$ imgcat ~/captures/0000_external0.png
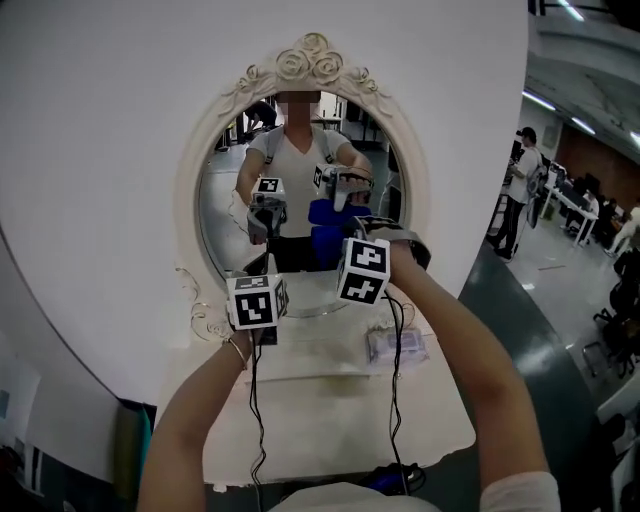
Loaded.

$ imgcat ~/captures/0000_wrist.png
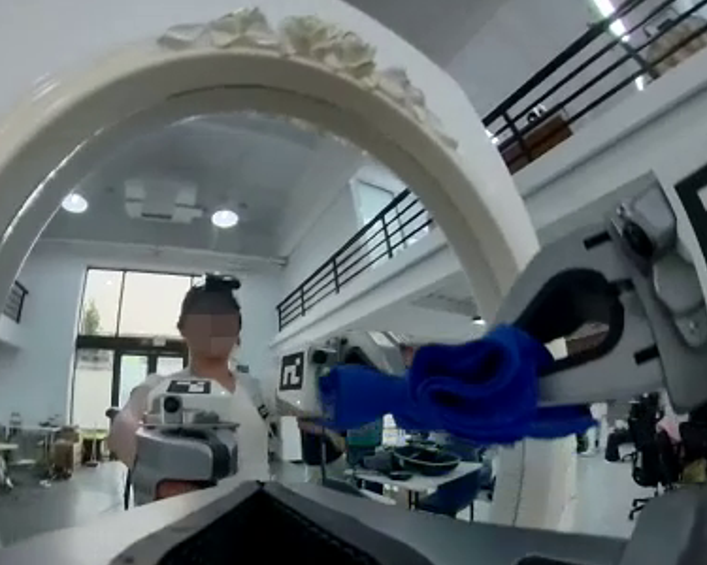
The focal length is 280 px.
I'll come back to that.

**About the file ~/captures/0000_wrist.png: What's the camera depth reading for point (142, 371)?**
around 464 centimetres

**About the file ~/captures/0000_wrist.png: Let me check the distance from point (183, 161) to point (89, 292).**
around 365 centimetres

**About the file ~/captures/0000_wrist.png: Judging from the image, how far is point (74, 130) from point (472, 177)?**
around 35 centimetres

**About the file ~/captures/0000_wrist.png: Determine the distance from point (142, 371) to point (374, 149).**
around 645 centimetres

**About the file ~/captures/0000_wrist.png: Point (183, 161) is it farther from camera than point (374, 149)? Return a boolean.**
true

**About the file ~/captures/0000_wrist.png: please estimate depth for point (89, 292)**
around 448 centimetres

